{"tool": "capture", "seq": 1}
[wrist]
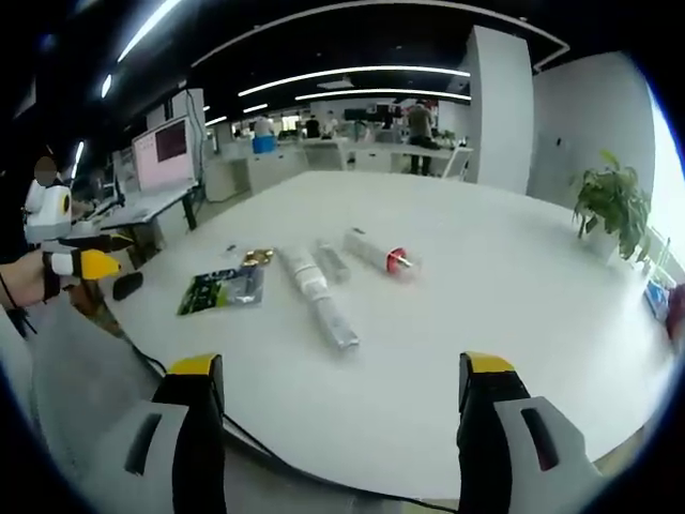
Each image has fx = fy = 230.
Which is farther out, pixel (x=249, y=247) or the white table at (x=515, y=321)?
Pixel (x=249, y=247)

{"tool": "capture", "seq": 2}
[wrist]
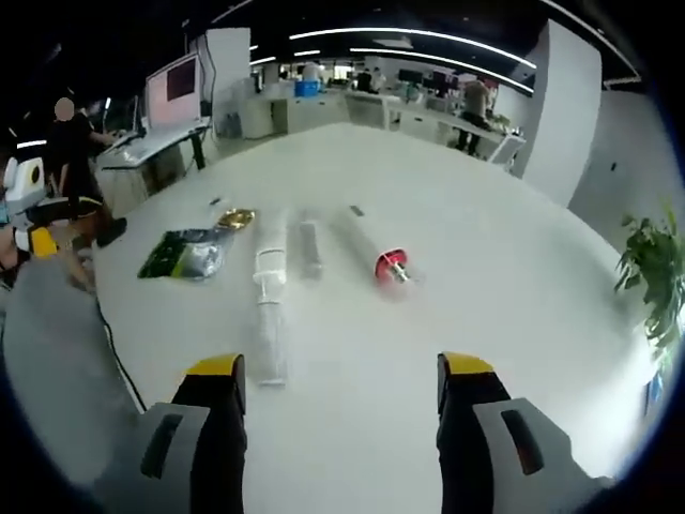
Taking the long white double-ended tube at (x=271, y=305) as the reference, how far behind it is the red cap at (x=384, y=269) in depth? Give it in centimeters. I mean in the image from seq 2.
4.9 cm

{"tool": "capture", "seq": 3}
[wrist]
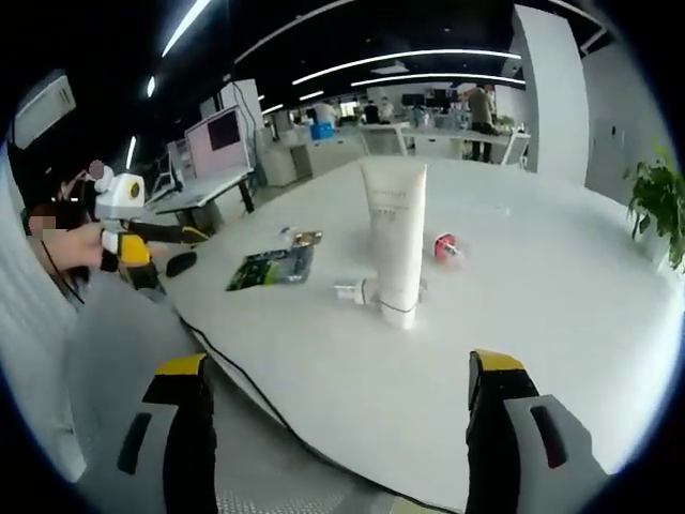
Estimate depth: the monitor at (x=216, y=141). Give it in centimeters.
66.4 cm

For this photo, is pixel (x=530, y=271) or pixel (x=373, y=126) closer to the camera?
Pixel (x=530, y=271)

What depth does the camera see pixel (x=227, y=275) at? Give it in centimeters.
42.2 cm

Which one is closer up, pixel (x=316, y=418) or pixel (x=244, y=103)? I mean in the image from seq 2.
Pixel (x=316, y=418)

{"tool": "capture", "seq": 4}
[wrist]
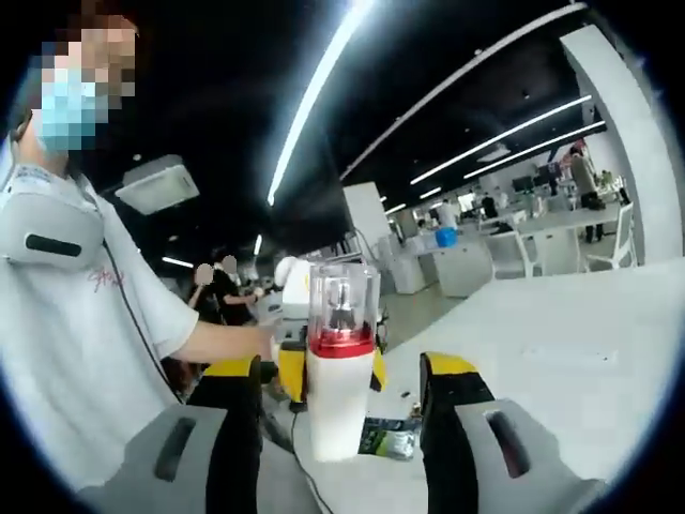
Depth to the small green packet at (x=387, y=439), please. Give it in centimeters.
35.3 cm

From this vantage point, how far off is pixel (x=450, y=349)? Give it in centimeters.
62.5 cm

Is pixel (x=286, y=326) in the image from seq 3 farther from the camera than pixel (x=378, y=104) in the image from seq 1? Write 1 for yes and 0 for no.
0

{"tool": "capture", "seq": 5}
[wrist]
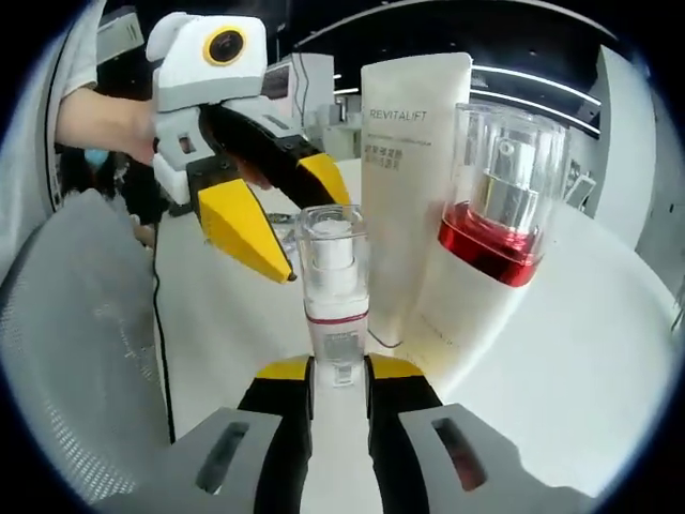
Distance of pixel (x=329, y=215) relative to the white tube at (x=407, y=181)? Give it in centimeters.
3.4 cm

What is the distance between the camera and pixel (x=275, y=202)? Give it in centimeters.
43.9 cm

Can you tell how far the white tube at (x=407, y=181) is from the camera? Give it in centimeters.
8.3 cm

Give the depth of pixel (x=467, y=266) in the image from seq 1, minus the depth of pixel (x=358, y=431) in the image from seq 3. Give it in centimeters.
21.8 cm

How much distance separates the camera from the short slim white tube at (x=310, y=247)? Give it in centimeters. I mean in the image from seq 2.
28.1 cm

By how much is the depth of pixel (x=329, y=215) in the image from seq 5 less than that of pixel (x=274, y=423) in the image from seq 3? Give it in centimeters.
9.4 cm

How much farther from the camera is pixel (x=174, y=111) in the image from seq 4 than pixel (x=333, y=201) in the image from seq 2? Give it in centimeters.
94.5 cm

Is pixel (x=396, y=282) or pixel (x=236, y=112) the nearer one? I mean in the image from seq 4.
Pixel (x=236, y=112)

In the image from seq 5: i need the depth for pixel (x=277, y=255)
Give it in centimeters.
8.4 cm

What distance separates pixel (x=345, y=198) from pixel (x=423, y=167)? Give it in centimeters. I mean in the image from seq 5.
4.6 cm

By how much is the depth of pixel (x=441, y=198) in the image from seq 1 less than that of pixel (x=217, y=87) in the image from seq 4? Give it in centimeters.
63.9 cm

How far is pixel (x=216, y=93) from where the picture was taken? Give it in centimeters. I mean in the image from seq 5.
10.1 cm

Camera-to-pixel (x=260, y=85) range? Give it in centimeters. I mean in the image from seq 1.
374.4 cm

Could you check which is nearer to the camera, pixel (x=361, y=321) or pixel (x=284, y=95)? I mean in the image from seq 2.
Pixel (x=361, y=321)

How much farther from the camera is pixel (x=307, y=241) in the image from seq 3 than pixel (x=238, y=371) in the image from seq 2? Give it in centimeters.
39.2 cm

